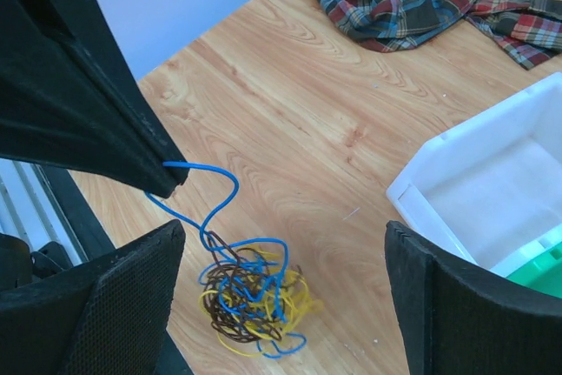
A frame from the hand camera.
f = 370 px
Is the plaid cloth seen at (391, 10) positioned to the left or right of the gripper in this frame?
Right.
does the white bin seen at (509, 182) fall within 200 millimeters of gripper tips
No.
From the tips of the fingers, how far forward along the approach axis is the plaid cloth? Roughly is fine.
Approximately 400 millimeters.
